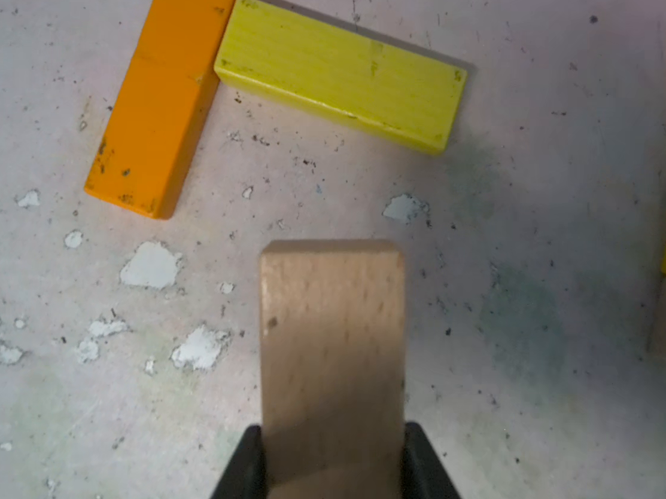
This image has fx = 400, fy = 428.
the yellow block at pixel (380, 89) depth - 15 cm
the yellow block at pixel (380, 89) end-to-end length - 9 cm
